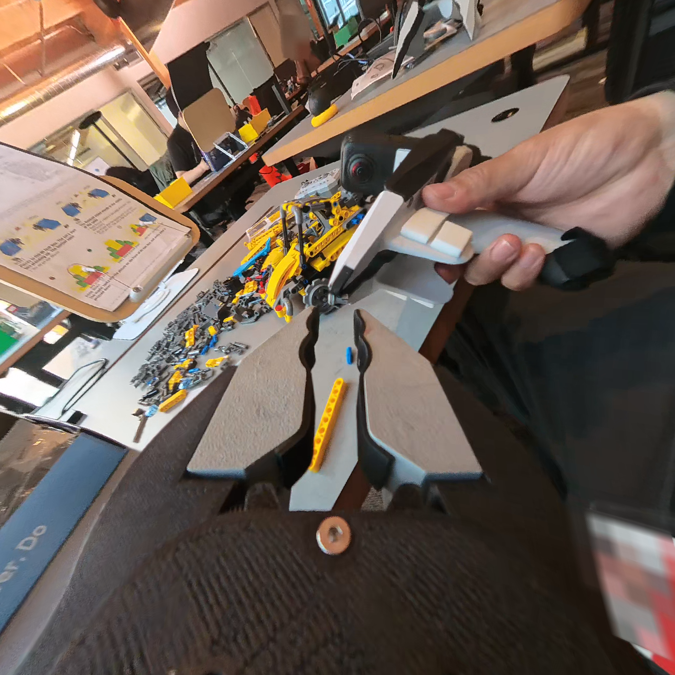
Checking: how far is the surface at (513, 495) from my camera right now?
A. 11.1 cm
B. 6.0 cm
B
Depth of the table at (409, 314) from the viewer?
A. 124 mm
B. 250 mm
B
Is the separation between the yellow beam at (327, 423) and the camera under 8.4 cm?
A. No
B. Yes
A
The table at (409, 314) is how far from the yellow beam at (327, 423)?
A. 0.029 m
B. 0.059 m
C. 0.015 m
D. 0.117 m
D
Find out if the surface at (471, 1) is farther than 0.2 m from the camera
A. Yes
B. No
A
